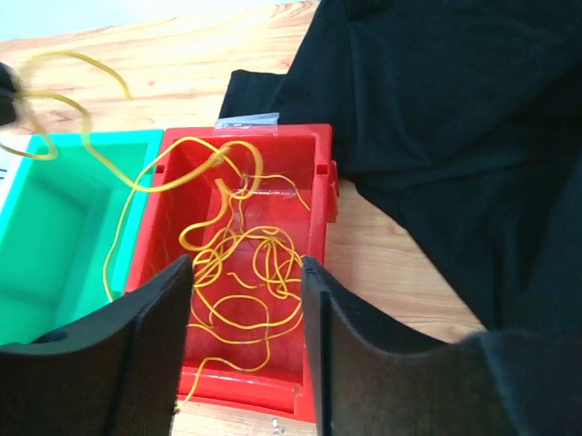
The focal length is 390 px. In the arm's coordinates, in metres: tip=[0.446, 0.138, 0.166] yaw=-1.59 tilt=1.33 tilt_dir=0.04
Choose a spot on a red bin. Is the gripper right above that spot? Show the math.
Red bin: at (323, 195)
Spot straight below the gripper: (303, 331)
Offset right in the image ≈ 0.027 m
Offset up in the image ≈ 0.067 m
Image right, in the arm's axes = (cos(yaw), sin(yaw)) = (cos(-1.59), sin(-1.59)) = (-0.019, -1.000)
Image up, in the arm's axes = (-sin(yaw), cos(yaw)) = (1.000, -0.019)
Move = offset right × image right + offset up × image up = 0.027 × (-0.019, -1.000) + 0.067 × (1.000, -0.019) = (0.066, -0.028) m
New position = tip + move = (0.446, 0.138) + (0.066, -0.028) = (0.512, 0.110) m
Length of the move = √(0.066² + (-0.028)²) = 0.072 m
Lined up (within 0.02 m)? 0.072 ≥ 0.02, so no
